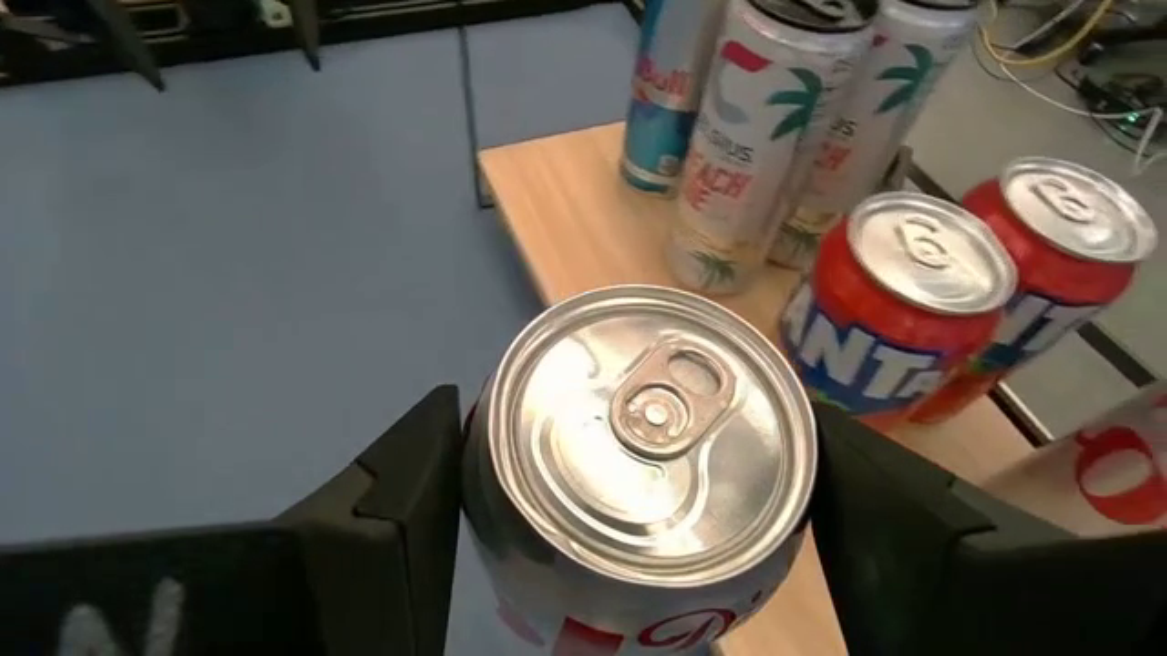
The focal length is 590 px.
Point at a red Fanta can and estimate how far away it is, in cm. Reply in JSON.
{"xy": [894, 308], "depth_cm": 18.9}
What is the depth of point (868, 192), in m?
0.31
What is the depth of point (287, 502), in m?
0.29
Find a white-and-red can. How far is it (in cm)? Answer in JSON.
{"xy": [1087, 483], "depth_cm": 20.7}
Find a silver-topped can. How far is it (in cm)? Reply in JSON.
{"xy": [792, 44], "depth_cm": 21.3}
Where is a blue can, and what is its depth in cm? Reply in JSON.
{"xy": [662, 88], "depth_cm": 31.6}
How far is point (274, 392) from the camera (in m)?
0.33
